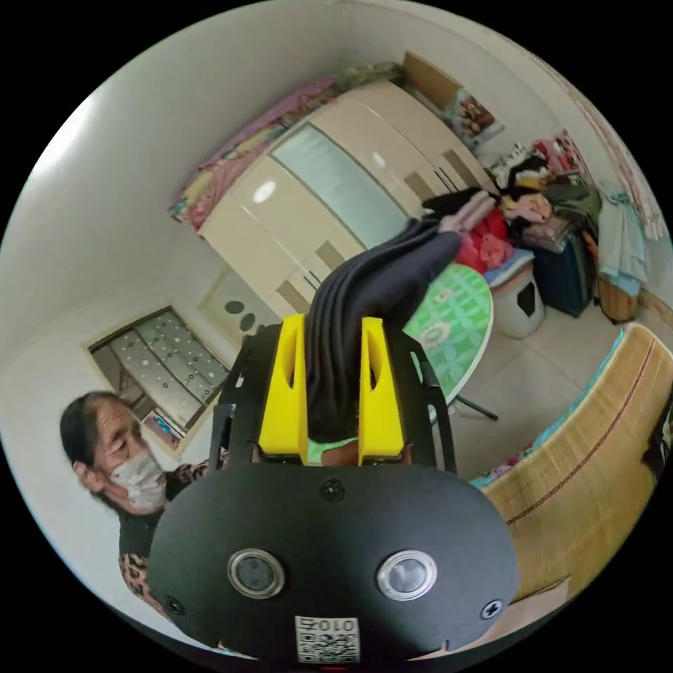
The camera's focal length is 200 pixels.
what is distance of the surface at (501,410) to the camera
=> About 93.5 cm from the camera.
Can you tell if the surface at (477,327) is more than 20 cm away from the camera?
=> Yes.
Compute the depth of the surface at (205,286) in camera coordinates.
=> That's 247.3 cm.
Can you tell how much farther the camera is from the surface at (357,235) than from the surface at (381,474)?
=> About 138.5 cm further away.
